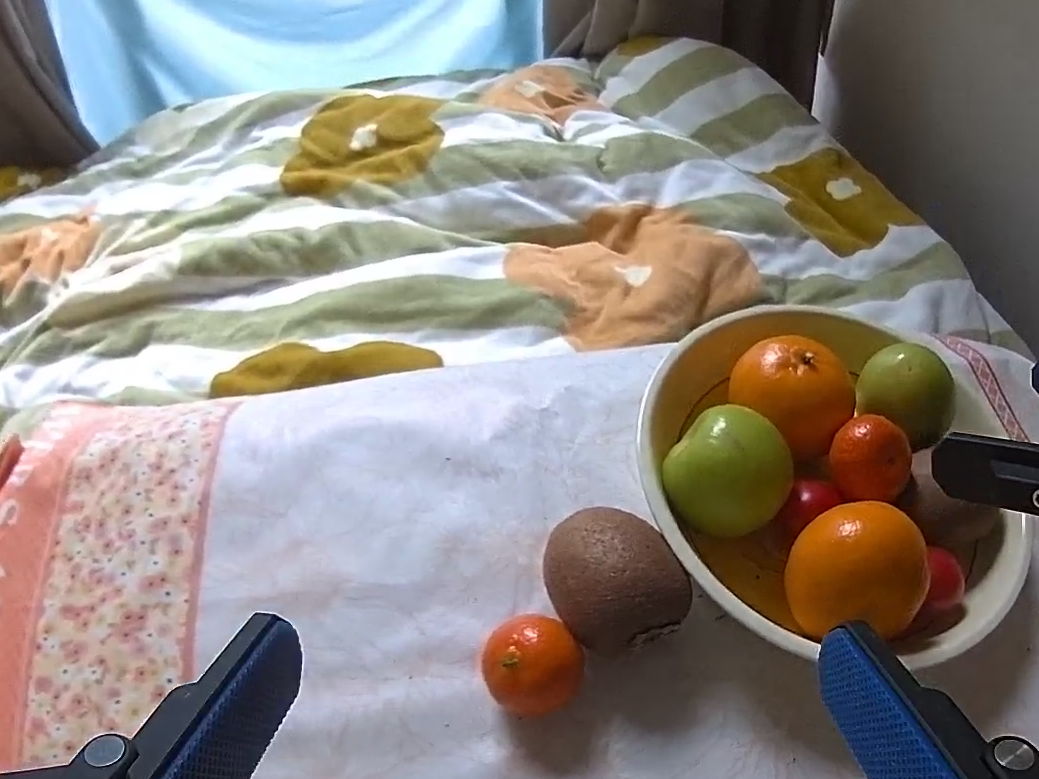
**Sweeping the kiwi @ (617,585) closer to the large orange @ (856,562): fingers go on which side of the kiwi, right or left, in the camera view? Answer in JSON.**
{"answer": "left"}

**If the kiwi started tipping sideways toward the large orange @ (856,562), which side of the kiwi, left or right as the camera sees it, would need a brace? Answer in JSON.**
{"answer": "right"}

